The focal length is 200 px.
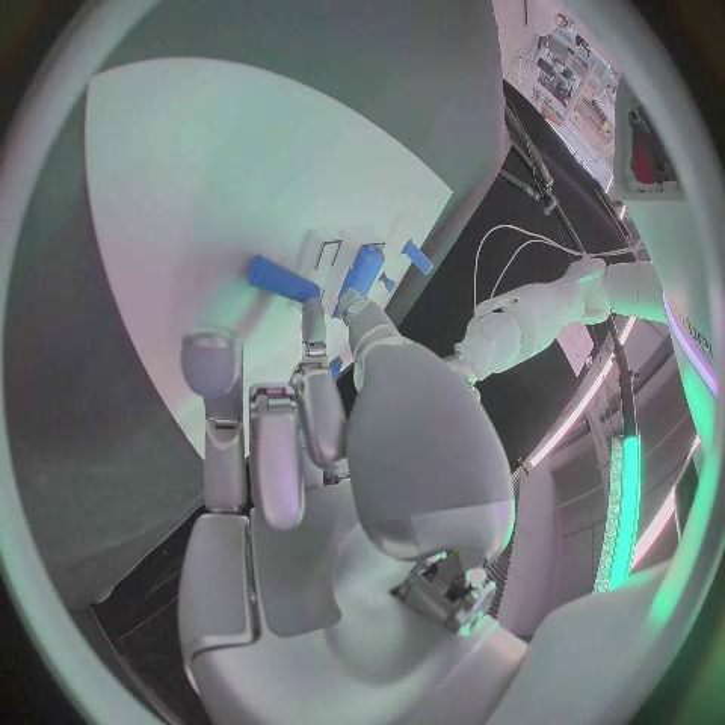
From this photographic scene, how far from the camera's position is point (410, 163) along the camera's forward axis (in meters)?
0.144

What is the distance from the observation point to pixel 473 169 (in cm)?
27.4

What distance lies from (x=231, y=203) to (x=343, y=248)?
83 millimetres

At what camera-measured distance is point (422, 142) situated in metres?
0.134

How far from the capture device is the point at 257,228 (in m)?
0.090

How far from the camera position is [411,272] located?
16.52 inches

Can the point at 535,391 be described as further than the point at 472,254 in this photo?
Yes

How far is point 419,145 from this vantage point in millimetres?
135

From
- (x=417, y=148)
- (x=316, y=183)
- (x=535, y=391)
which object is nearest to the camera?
(x=316, y=183)

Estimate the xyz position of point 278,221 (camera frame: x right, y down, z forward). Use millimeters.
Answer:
(-41, -61, 97)

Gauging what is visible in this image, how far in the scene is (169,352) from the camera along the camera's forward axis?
8.6 cm

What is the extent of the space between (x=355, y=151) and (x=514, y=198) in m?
0.741

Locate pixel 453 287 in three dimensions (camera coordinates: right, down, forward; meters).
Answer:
(0.388, -0.233, 0.732)

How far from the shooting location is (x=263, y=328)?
14.7 centimetres

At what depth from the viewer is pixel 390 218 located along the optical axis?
0.604ft

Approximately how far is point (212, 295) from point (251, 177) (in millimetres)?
52

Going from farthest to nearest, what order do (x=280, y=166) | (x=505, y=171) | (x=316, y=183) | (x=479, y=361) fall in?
(x=505, y=171) > (x=479, y=361) > (x=316, y=183) > (x=280, y=166)

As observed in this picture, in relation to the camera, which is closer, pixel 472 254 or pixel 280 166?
pixel 280 166

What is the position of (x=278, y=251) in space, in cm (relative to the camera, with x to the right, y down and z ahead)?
(-4.6, -5.3, 11.1)

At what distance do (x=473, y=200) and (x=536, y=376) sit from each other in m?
0.840

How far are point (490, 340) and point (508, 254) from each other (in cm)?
51.0

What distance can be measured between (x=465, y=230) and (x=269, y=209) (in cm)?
75.8

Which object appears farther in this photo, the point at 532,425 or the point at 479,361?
the point at 532,425
